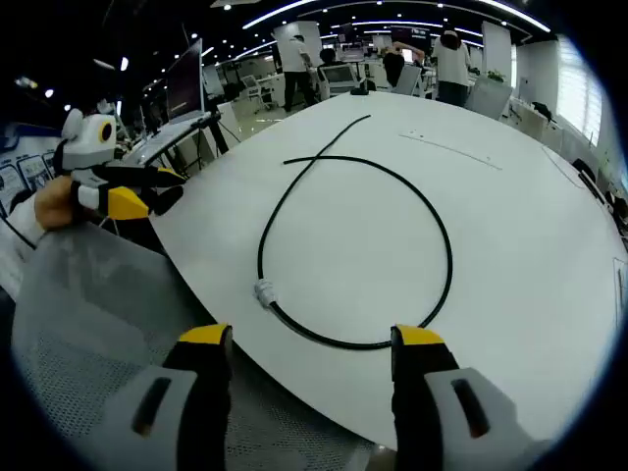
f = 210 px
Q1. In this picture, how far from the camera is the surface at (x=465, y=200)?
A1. The image puts the surface at (x=465, y=200) at a depth of 281 mm.

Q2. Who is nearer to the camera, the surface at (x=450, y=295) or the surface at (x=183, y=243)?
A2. Of the surface at (x=450, y=295) and the surface at (x=183, y=243), the one in front from the camera's view is the surface at (x=450, y=295).

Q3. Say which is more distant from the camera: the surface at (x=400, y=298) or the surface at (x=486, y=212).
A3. Between the surface at (x=400, y=298) and the surface at (x=486, y=212), the object deeper in the scene is the surface at (x=486, y=212).

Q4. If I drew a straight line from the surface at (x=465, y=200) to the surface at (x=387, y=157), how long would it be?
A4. Taking depth into account, the surface at (x=465, y=200) and the surface at (x=387, y=157) are 188 mm apart.

